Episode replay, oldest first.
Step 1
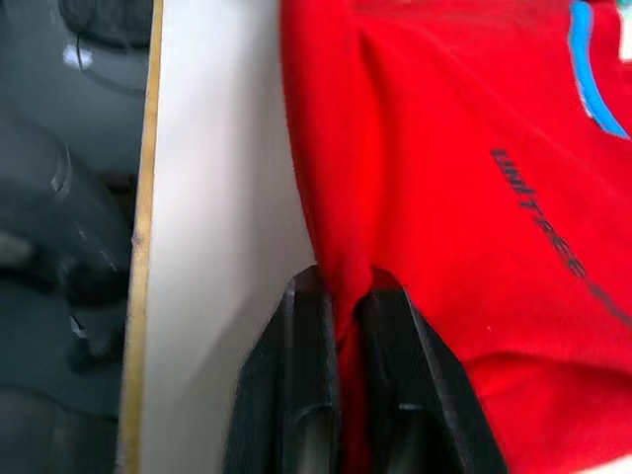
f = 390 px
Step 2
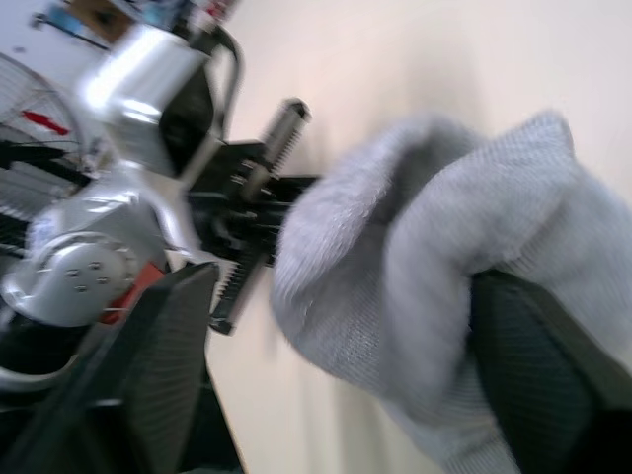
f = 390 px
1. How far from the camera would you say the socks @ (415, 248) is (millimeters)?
Relative to the camera, the socks @ (415, 248) sit at a depth of 81 millimeters.
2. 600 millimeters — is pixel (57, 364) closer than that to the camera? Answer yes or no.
Yes
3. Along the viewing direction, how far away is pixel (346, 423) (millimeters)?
Judging by eye, pixel (346, 423) is 175 millimeters from the camera.
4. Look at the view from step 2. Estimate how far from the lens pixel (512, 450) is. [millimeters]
The camera is separated from pixel (512, 450) by 75 millimeters.
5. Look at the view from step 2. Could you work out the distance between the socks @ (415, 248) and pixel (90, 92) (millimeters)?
The distance from the socks @ (415, 248) to pixel (90, 92) is 126 millimeters.
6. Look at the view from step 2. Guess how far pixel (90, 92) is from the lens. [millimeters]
The picture puts pixel (90, 92) at a depth of 135 millimeters.
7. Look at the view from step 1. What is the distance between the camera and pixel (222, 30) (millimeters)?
Pixel (222, 30) is at a depth of 160 millimeters.
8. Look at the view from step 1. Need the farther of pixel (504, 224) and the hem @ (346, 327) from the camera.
Of the two, pixel (504, 224) and the hem @ (346, 327), the farther is pixel (504, 224).
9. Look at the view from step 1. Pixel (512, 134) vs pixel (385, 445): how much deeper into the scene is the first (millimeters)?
Along the optical axis, pixel (512, 134) is offset behind pixel (385, 445) by 85 millimeters.
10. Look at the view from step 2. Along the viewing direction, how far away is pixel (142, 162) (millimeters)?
Pixel (142, 162) appears at a camera distance of 167 millimeters.
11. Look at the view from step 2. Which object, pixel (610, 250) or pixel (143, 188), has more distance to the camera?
Of pixel (610, 250) and pixel (143, 188), the more remote from the camera is pixel (143, 188).
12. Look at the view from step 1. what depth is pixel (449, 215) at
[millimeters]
The picture puts pixel (449, 215) at a depth of 117 millimeters.
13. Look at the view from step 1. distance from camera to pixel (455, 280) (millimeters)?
The camera's distance to pixel (455, 280) comes out to 105 millimeters.
